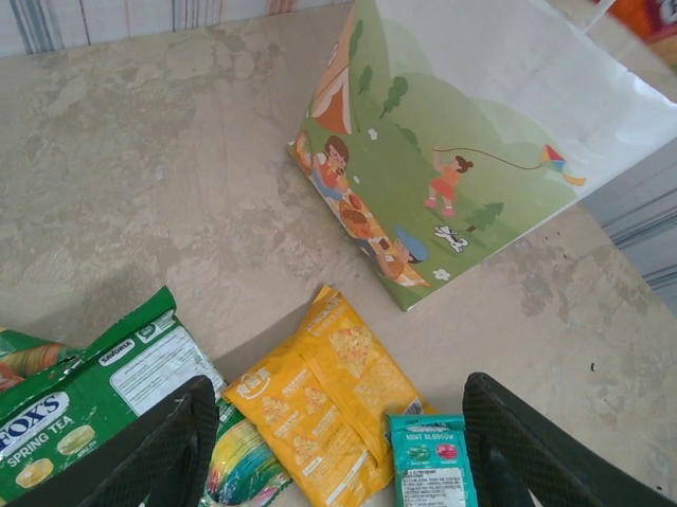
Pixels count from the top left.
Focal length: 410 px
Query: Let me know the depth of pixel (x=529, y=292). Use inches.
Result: Roughly 18.6 inches.
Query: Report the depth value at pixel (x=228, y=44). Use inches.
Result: Roughly 18.0 inches.
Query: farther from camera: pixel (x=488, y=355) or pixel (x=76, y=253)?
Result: The farther one is pixel (x=488, y=355).
